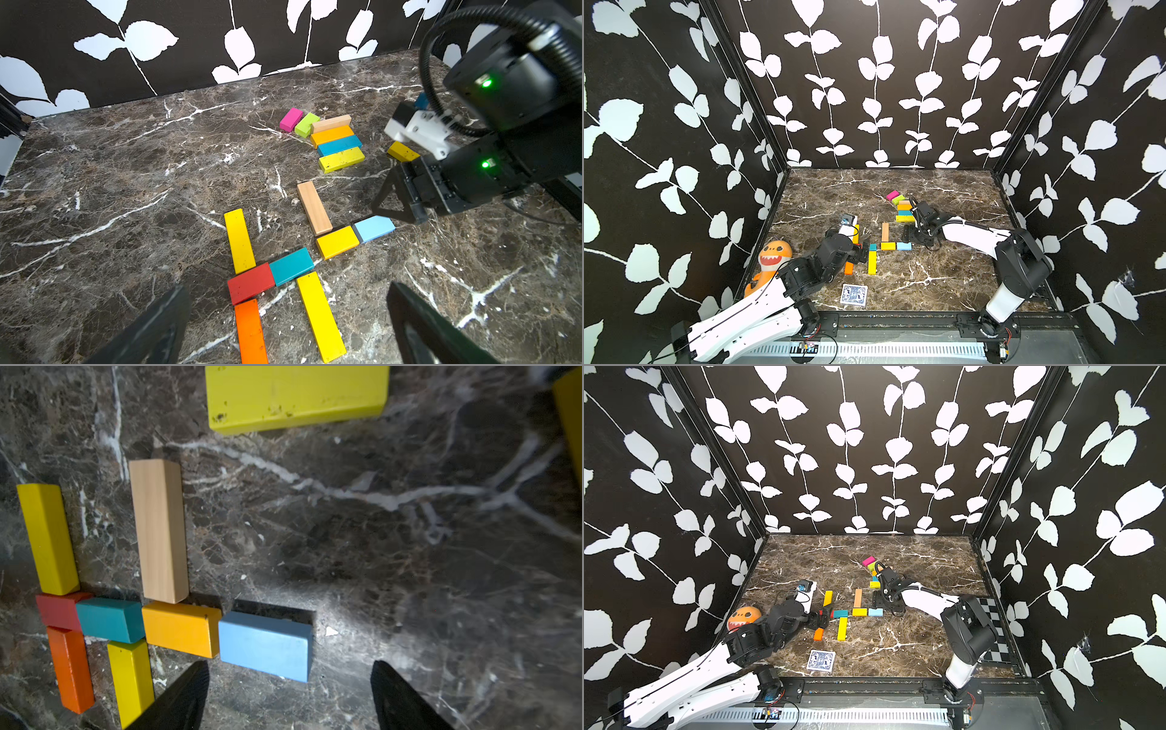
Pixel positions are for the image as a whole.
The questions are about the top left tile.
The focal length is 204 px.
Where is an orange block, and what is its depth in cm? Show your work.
Position in the image: (251, 330)
Endpoints: (237, 335), (262, 330)
Span in pixels = √((262 - 237)² + (335 - 330)²) = 25 px
True span ≈ 2.9 cm
Distance from the camera = focal length × true span / span in pixels = 204 × 2.9 / 25 = 23.7 cm
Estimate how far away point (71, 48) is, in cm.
42.1
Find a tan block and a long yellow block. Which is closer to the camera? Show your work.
Tan block: at (313, 206), depth ≈ 34.3 cm
Long yellow block: at (238, 240), depth ≈ 30.9 cm
Comparison: 30.9 < 34.3
Closer: long yellow block
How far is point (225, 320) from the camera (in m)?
0.265
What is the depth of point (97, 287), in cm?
28.2
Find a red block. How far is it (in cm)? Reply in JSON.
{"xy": [251, 281], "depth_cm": 27.7}
